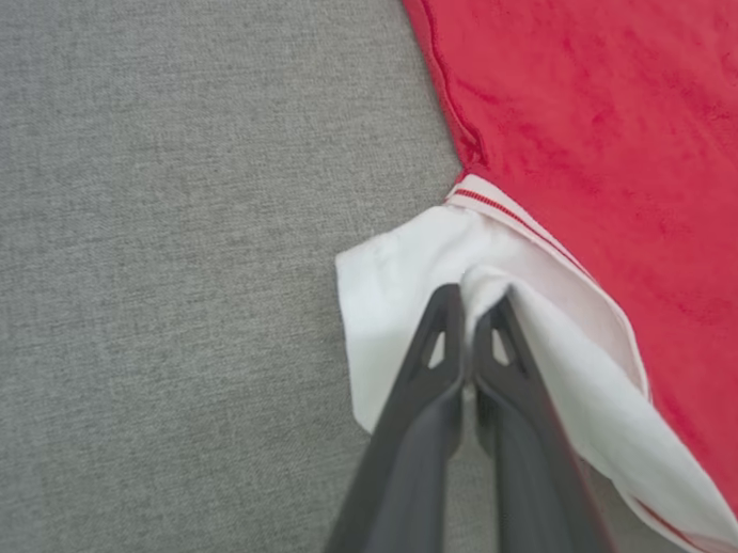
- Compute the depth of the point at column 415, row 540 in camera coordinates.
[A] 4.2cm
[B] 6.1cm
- [B] 6.1cm
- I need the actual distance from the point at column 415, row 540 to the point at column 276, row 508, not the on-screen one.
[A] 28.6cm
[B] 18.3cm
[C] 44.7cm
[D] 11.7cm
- [D] 11.7cm
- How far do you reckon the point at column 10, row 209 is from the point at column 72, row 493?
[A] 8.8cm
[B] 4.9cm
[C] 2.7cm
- [A] 8.8cm
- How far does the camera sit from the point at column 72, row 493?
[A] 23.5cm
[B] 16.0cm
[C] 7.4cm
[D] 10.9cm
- [B] 16.0cm
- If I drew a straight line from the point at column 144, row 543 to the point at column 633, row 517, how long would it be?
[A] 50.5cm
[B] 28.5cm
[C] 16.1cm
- [C] 16.1cm
